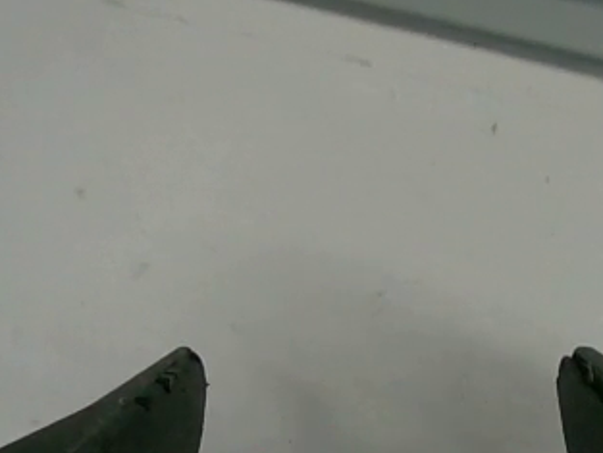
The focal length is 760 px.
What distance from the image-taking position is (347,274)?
24.4cm

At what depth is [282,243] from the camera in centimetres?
25.6

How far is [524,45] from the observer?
0.906 feet

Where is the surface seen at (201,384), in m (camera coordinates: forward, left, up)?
(0.146, 0.019, -0.030)

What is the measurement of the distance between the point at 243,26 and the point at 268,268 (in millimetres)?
104

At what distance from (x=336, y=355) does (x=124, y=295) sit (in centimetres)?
8.0

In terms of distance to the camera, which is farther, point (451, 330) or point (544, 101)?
point (544, 101)

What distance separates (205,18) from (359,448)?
0.18 meters

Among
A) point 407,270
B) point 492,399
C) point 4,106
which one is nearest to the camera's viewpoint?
point 492,399

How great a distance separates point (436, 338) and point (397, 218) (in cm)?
4.3

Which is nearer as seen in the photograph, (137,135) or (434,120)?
(434,120)

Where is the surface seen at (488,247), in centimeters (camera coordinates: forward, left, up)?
(23.3, -5.9, -0.7)

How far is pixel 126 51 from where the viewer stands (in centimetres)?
31.4

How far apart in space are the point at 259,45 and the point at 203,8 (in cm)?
3.4

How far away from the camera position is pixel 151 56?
0.31 metres

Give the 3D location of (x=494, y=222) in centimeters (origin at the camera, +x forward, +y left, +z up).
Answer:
(23.6, -6.1, 0.1)

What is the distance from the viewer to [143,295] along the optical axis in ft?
0.87

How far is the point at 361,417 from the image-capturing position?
0.736ft

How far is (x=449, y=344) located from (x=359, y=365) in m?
0.03

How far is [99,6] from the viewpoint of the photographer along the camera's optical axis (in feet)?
1.08

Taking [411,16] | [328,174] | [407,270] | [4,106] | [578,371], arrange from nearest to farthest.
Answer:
[578,371] < [407,270] < [328,174] < [411,16] < [4,106]

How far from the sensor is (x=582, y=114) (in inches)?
9.52
